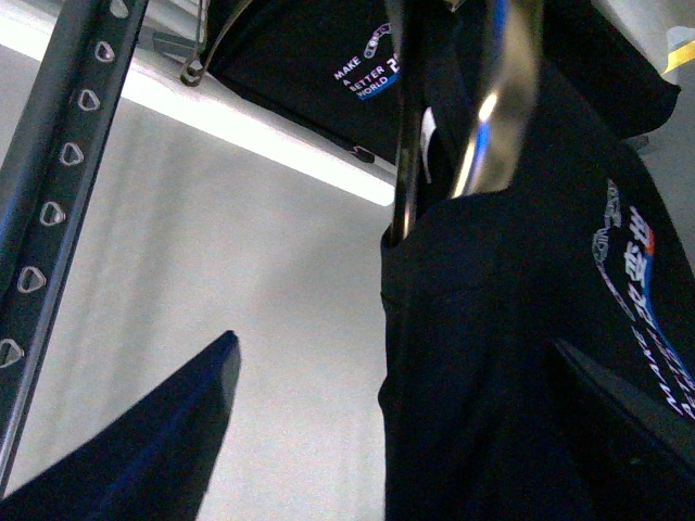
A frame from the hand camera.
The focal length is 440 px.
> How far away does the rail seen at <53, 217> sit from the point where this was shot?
Around 327 mm.
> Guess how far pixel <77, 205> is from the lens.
Looks like 341 mm.
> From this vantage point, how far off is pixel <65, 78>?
About 339 mm.
